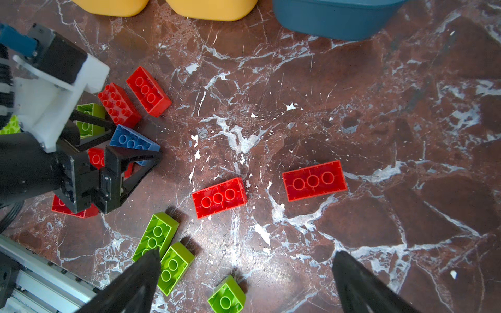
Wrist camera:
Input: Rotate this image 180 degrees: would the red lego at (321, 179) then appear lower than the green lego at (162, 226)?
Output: yes
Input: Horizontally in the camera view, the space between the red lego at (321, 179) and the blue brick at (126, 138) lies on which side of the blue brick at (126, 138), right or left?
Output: right
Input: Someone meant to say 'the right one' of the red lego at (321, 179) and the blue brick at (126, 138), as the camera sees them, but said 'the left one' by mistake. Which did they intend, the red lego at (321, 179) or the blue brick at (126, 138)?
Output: the red lego
